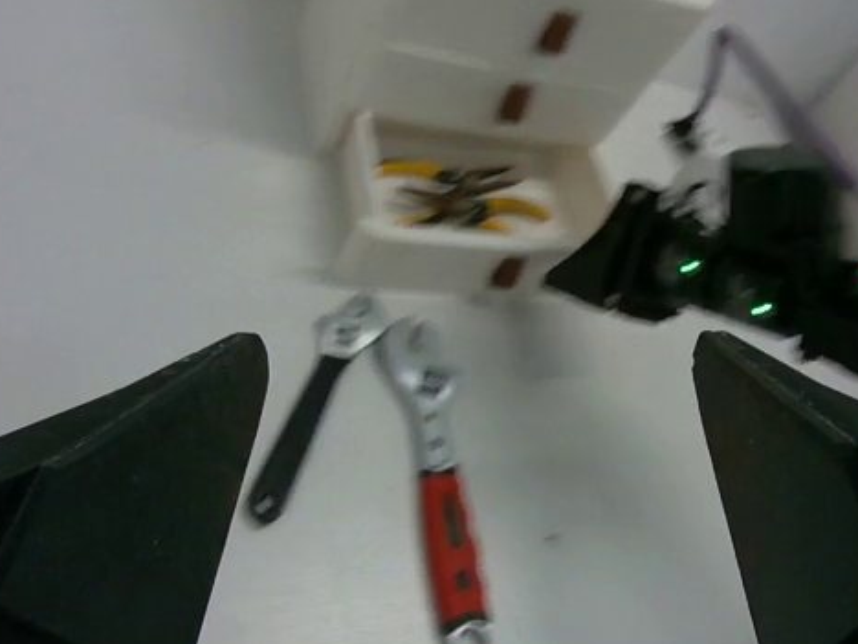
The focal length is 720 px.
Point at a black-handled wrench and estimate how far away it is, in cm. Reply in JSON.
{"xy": [347, 331], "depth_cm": 53.4}
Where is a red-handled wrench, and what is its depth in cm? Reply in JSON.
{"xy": [413, 364], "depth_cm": 54.0}
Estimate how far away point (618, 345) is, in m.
0.66
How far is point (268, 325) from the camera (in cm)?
51.9
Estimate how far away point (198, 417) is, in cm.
11.9
